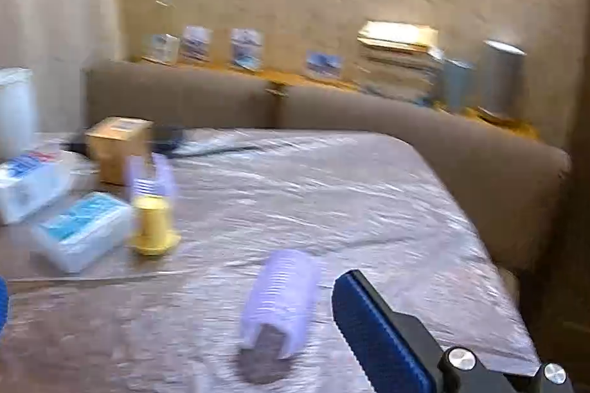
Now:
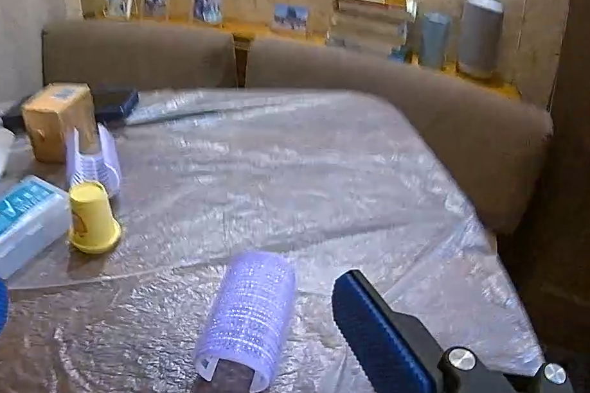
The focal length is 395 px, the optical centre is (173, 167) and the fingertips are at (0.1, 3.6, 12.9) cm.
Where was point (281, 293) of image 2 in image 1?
[306, 280]
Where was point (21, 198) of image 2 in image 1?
[88, 208]
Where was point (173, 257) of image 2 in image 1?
[220, 258]
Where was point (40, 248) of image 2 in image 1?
[107, 248]
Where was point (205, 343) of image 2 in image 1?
[244, 321]
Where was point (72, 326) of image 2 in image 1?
[133, 309]
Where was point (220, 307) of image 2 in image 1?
[258, 289]
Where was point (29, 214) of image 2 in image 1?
[98, 220]
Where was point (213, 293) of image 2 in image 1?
[252, 285]
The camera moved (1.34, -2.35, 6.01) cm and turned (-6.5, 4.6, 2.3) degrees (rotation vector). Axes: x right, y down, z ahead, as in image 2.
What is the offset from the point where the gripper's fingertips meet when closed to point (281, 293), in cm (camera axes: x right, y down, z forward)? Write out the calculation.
Same point in image 1: (306, 280)
Lens distortion: significant, but it mostly cancels in the depth
With the camera's turn undone = (306, 280) rotated by (6.5, -4.6, -2.3) degrees = (272, 226)
Parallax in y = 226 − 293 = -67 px
Pixels from centre = 226 − 167 = 59 px
Depth = (focal length × move down − pixels from centre × move ahead) / parallax = (395 × (-2.35) − 59 × 6.01) / (-67) = (-928.25 − 354.59) / (-67) = -1282.84 / (-67) = 19.1 cm
Right of the camera ≈ 5.6 cm
Down from the camera ≈ 6.5 cm
From the fingertips = (right, down, depth) − fingertips = (5.6, 6.5, 19.1) − (0.1, 3.6, 12.9) = (5.5, 2.9, 6.2) cm
Between the fingers? no
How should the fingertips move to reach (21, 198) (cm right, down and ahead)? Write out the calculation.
Same point in image 1: (88, 208)
Lens distortion: too large to triangulate
Depth ≈ 28.8 cm
Right of the camera ≈ -11.7 cm
Down from the camera ≈ 2.4 cm
From the fingertips = (right, down, depth) − fingertips = (-11.7, 2.4, 28.8) − (0.1, 3.6, 12.9) = (-11.8, -1.2, 15.9) cm
Between the fingers? no
